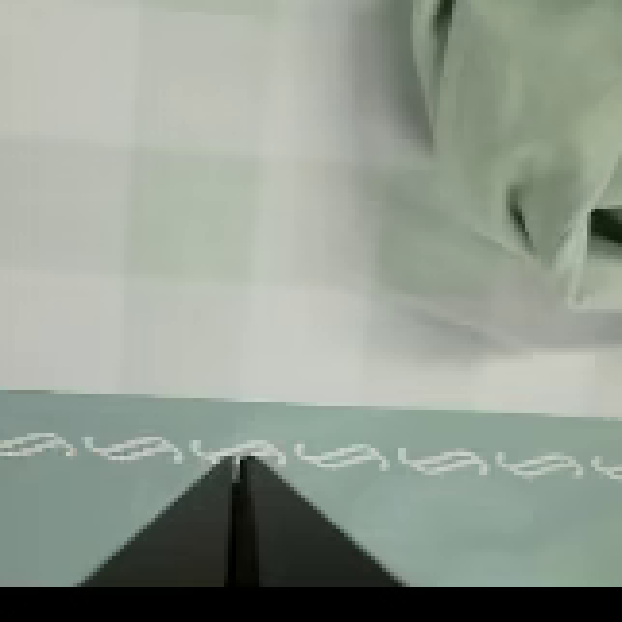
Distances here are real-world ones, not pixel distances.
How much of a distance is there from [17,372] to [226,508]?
152 mm

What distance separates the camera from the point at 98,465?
1.000 ft

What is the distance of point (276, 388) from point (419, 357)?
52mm

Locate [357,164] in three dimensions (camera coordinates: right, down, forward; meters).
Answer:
(0.015, -0.048, 0.292)

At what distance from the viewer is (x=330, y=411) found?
31.6 centimetres

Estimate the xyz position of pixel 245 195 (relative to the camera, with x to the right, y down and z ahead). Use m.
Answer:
(-0.021, -0.038, 0.287)

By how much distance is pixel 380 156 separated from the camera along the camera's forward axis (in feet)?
0.96

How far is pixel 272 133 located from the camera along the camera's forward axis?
0.28 m

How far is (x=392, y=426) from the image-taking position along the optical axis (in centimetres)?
32.3

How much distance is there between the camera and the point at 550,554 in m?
0.35

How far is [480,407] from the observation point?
1.075ft

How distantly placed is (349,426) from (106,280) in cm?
10.1

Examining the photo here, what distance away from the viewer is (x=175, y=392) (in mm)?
303

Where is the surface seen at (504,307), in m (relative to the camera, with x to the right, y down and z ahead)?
(0.067, -0.001, 0.319)

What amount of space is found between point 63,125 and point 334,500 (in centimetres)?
16.4

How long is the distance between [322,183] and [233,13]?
6.1 cm

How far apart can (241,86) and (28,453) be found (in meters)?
0.14

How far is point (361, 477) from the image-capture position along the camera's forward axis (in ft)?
1.07
